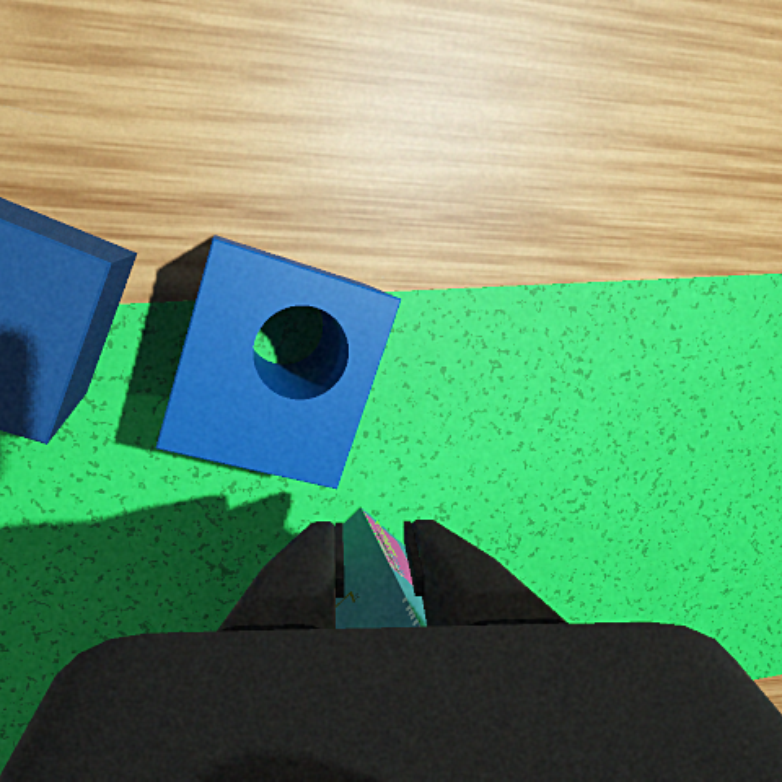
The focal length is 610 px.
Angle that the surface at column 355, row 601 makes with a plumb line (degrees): 0°
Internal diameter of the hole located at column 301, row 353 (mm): 29 millimeters
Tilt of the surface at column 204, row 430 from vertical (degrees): 90°
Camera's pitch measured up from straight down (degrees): 22°
